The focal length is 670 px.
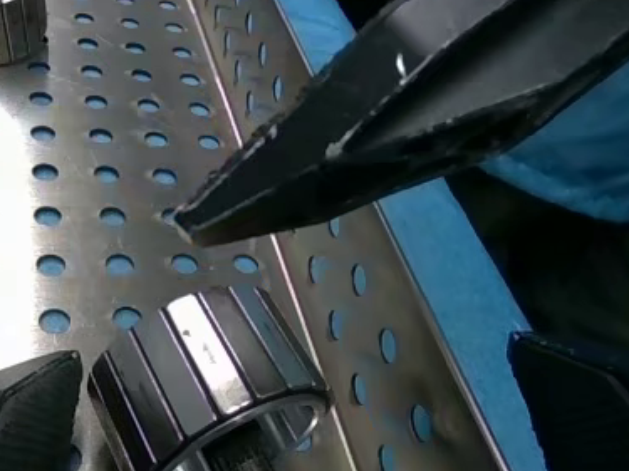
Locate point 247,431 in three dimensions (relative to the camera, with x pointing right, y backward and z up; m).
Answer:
(-0.011, -0.107, -0.033)

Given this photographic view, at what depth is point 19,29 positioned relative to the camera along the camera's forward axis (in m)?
0.18

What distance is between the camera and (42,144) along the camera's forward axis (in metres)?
0.17

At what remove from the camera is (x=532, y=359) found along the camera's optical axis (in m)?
0.10

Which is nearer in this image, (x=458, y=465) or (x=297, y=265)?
(x=458, y=465)

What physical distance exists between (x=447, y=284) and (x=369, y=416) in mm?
49

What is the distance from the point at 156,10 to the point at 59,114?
0.07m

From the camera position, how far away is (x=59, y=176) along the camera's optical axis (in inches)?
6.45

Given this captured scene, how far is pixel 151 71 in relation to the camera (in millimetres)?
207

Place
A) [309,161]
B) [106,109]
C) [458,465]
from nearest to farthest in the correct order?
[309,161] < [458,465] < [106,109]

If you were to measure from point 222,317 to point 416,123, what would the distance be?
0.05 meters

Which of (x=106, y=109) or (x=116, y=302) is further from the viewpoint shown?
(x=106, y=109)

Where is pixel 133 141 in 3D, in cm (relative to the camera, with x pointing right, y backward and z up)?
(-5.1, -18.2, 2.6)

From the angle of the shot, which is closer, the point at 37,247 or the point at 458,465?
the point at 458,465

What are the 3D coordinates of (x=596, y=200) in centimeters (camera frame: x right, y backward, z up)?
(22.2, -55.4, 2.7)

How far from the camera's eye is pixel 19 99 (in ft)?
0.59

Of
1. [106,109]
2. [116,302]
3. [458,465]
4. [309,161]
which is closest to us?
[309,161]

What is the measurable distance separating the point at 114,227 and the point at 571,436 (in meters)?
0.11

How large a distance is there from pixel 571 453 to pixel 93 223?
115 millimetres

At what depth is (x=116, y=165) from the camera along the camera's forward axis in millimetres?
173

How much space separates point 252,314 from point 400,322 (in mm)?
28

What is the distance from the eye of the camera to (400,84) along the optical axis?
7.2cm

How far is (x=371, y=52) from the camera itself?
74 millimetres
